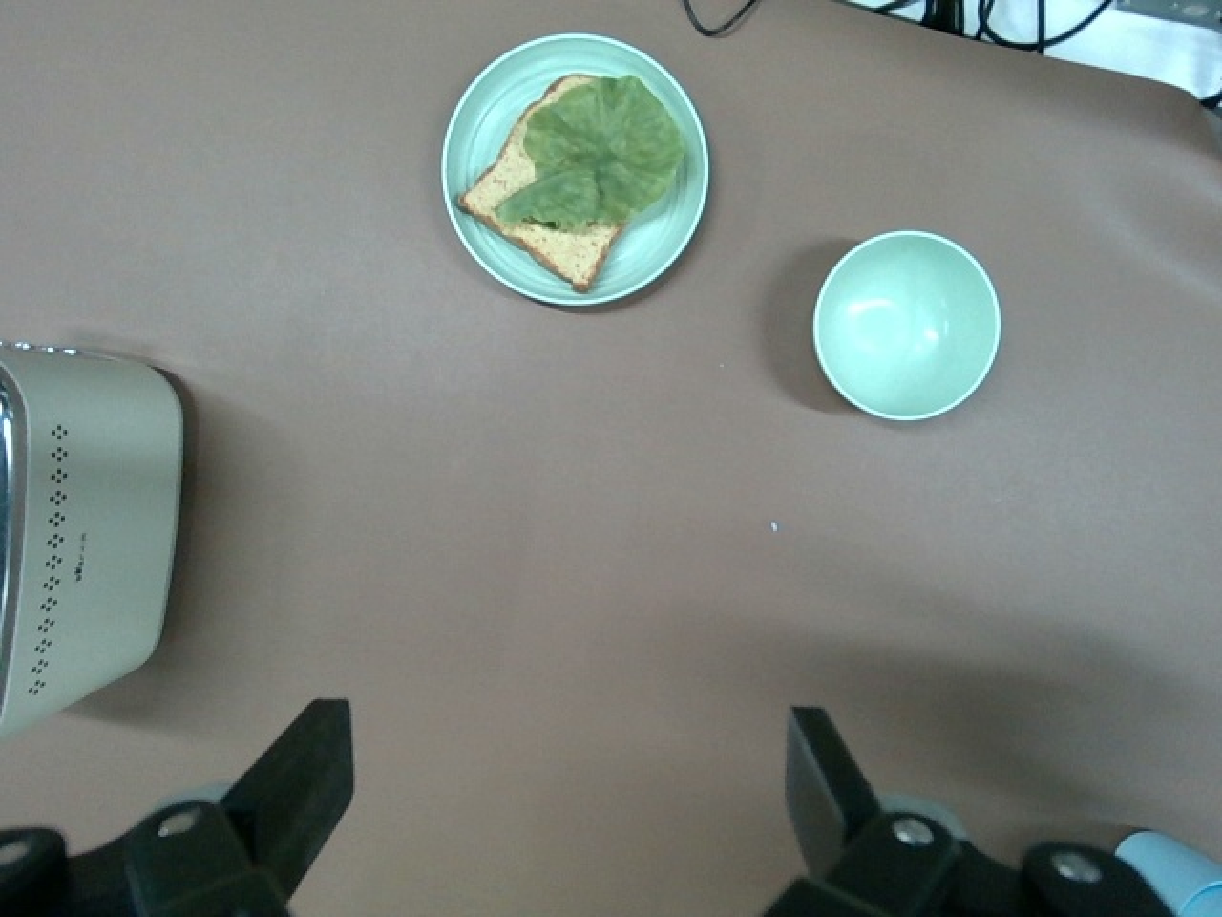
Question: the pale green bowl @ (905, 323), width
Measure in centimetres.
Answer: 13.5 cm.

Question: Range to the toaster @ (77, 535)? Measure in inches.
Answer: 18.5 in.

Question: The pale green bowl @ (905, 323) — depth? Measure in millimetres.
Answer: 570 mm.

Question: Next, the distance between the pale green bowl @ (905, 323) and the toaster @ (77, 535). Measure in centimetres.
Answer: 59.8 cm.

